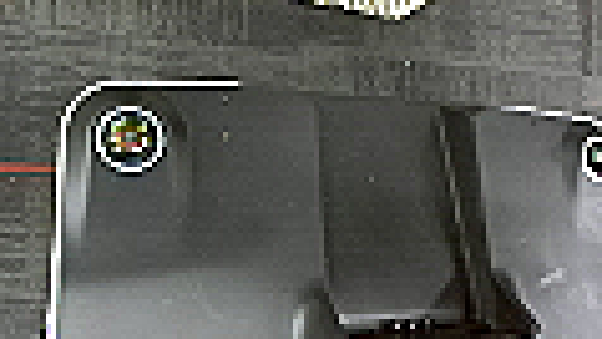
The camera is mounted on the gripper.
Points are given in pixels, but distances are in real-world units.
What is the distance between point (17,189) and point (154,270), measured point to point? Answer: Approx. 322 millimetres
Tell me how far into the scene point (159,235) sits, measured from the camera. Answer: Approx. 366 millimetres
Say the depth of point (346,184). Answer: Approx. 482 millimetres
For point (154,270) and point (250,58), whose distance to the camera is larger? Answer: Point (250,58)
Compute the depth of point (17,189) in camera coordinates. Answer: Approx. 565 millimetres
